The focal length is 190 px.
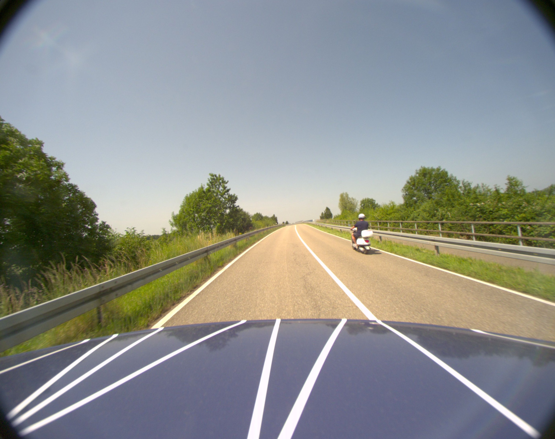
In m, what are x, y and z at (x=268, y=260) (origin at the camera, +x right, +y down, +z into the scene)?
(-0.42, 1.62, 8.14)

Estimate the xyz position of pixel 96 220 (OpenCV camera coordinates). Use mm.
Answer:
(-7372, -68, 7878)

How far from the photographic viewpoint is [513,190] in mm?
9788

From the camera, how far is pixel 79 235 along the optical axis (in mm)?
6664

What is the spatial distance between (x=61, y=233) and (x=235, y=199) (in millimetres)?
13963

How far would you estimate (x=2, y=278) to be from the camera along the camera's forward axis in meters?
4.52

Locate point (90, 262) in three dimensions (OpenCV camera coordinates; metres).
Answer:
(-6.66, 1.43, 6.89)

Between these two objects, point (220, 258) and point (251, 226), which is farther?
point (251, 226)

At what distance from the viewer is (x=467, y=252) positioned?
5.43m

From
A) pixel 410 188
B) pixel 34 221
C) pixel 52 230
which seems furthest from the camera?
pixel 410 188

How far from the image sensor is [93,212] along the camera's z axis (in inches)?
302

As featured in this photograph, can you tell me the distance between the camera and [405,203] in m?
18.1

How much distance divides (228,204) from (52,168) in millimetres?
11793

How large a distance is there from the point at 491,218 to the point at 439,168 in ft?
30.1

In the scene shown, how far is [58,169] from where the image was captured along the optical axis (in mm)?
6378

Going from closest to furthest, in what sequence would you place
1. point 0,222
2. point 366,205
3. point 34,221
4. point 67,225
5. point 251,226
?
1. point 0,222
2. point 34,221
3. point 67,225
4. point 251,226
5. point 366,205

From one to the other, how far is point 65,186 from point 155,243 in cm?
549

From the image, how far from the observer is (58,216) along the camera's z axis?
6438 mm

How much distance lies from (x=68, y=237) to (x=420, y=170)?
23095 mm

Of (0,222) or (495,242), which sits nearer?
(0,222)

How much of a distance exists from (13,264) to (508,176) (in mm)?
19262

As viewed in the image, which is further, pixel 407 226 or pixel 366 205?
pixel 366 205

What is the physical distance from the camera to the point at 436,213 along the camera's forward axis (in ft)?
43.4
